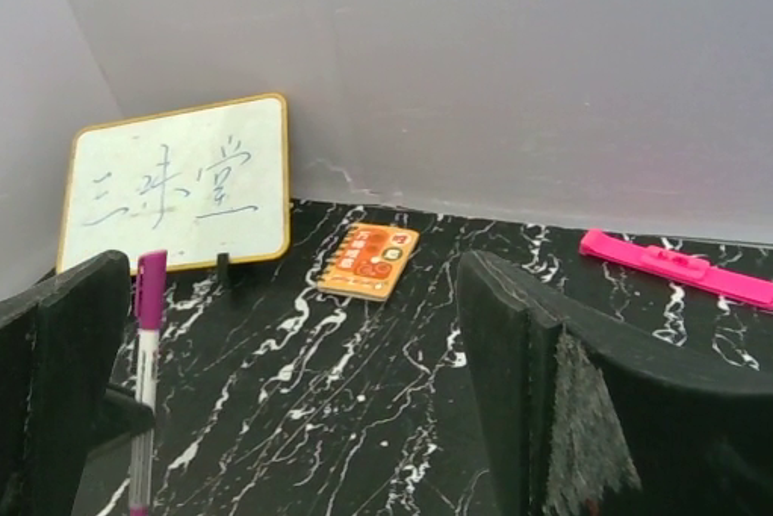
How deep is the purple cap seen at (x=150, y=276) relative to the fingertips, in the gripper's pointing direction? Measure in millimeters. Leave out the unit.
83
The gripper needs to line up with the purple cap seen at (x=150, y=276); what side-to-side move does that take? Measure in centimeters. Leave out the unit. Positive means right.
-8.1
